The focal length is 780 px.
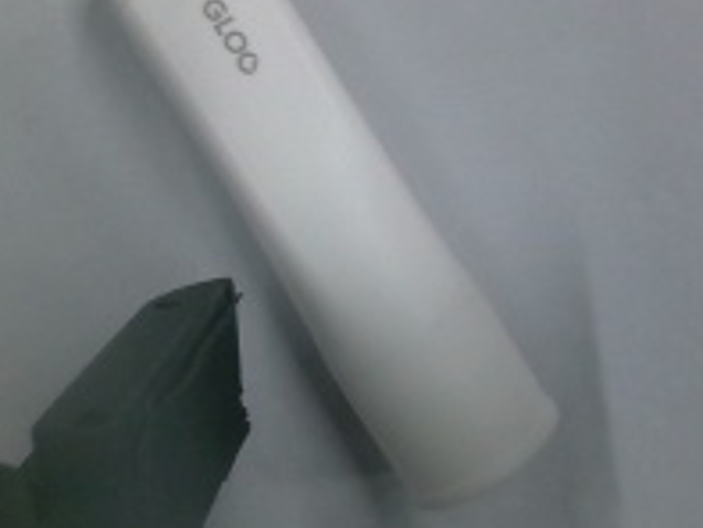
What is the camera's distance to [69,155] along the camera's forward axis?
11.6cm

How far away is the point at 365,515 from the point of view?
0.120m

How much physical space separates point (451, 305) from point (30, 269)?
60 millimetres

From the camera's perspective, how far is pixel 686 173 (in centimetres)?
13.2

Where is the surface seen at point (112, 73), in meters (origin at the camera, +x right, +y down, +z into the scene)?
(-0.035, -0.028, 0.117)

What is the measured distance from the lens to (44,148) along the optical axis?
115 mm

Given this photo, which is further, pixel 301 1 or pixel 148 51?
pixel 301 1

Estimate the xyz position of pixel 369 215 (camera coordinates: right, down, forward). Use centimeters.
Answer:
(0.3, -0.6, 10.1)

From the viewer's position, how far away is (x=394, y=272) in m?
0.100

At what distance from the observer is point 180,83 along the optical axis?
3.94 inches

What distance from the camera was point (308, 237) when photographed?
100 mm

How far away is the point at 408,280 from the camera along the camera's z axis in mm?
101

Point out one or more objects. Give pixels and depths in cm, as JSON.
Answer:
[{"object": "glue stick", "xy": [312, 205], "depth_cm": 10.0}]

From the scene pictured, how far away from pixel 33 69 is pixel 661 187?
10.1cm

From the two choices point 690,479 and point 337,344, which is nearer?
point 337,344

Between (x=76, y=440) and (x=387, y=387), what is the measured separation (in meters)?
0.046

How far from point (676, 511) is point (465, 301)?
62 mm
